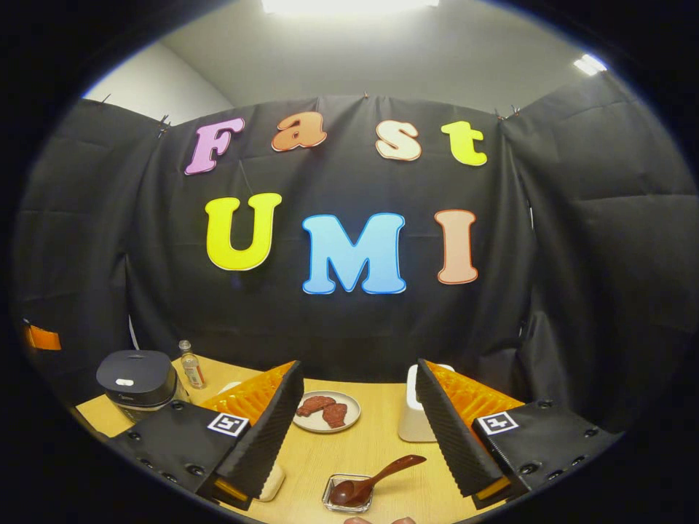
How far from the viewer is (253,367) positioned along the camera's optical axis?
804 millimetres

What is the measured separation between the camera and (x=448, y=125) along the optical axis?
2.797ft

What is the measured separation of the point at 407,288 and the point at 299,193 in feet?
1.849

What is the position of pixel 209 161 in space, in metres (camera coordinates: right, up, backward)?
(-0.673, 0.548, -0.860)

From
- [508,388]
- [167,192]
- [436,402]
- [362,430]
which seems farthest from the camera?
[167,192]

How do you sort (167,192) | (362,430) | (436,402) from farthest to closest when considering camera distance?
(167,192), (362,430), (436,402)

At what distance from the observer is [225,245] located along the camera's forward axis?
82.8cm

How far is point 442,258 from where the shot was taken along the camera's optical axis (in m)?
0.819

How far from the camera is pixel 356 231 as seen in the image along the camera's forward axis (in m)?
0.824

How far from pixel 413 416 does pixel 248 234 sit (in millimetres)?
854

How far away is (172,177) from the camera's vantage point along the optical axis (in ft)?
2.768

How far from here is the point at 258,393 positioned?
3.64 inches

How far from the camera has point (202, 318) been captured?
0.812 meters

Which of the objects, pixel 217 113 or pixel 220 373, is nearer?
pixel 220 373

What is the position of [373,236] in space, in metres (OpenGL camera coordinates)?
(0.084, 0.101, -0.816)

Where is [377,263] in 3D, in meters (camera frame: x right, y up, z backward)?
(0.099, -0.007, -0.814)

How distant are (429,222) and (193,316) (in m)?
1.068

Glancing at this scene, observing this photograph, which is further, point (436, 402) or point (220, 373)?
point (220, 373)

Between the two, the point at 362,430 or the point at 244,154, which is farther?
the point at 244,154

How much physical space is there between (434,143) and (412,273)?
65.4 centimetres

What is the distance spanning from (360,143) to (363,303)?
2.352ft

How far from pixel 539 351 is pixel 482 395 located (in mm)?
893

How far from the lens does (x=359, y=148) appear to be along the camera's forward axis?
0.838m
